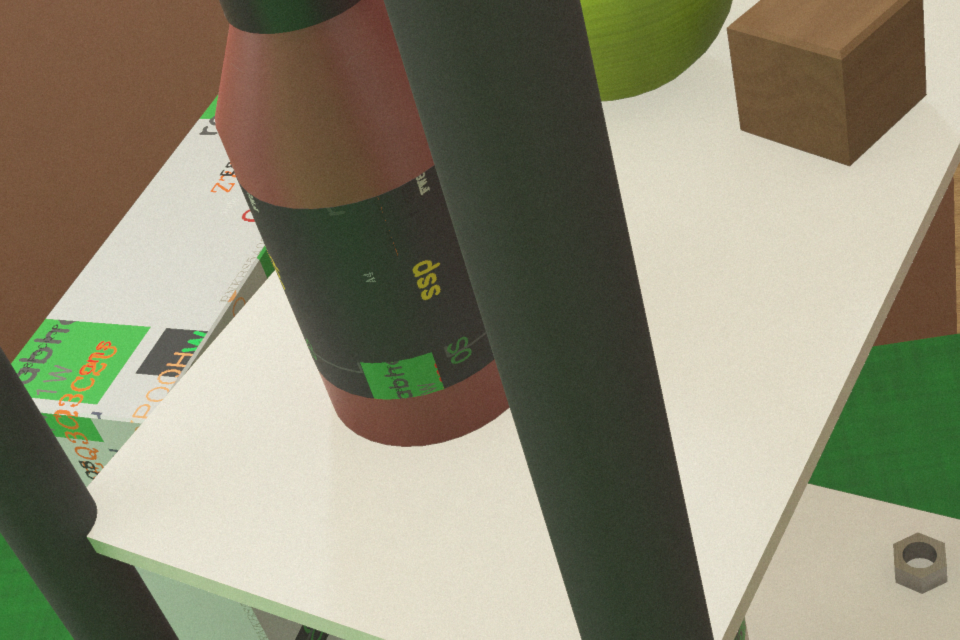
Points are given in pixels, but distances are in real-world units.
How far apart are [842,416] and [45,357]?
35.3cm

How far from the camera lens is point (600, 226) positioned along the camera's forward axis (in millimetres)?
168

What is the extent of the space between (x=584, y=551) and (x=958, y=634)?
0.386 m

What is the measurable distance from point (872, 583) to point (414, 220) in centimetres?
35.4

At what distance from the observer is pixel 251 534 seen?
309mm

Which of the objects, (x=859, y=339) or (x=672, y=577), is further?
(x=859, y=339)

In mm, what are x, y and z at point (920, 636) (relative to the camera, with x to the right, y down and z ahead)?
(165, 118, 545)

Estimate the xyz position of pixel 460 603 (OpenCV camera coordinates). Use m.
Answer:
(-0.004, 0.055, 0.283)

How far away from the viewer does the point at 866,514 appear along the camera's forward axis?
1.944 feet

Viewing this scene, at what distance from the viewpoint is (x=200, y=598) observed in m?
0.475

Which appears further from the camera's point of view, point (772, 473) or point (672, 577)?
point (772, 473)

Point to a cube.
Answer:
[827,71]

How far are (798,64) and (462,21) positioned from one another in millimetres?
213

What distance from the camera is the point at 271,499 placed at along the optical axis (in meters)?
0.315

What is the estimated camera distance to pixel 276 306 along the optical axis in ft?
1.199

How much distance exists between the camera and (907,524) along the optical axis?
1.917ft

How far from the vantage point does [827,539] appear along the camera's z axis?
58.8 cm

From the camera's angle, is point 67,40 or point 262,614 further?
point 67,40
